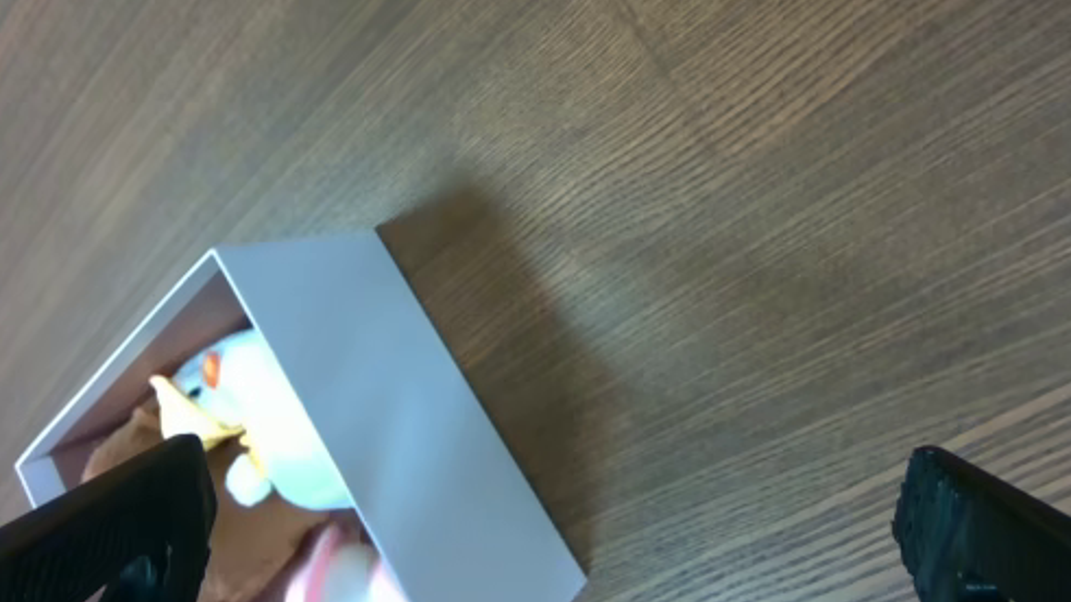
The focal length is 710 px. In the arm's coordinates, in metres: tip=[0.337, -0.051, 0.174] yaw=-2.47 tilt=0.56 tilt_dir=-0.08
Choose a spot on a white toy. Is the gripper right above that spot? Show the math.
White toy: at (227, 398)
Where the gripper would land: (777, 281)
Gap right in the image ≈ -0.218 m
Gap up in the image ≈ -0.057 m
Image right, in the arm's axes = (cos(yaw), sin(yaw)) = (cos(-2.47), sin(-2.47)) = (-0.783, -0.622)
Image up, in the arm's axes = (-sin(yaw), cos(yaw)) = (0.622, -0.783)
Move = gap right · image right + gap up · image up = -0.218 · (-0.783, -0.622) + (-0.057) · (0.622, -0.783) = (0.135, 0.180) m
New position = tip + move = (0.337, -0.051) + (0.135, 0.180) = (0.472, 0.129) m
Distance to move = √(0.135² + 0.180²) = 0.225 m
Lined up (within 0.02 m)? 0.225 ≥ 0.02, so no
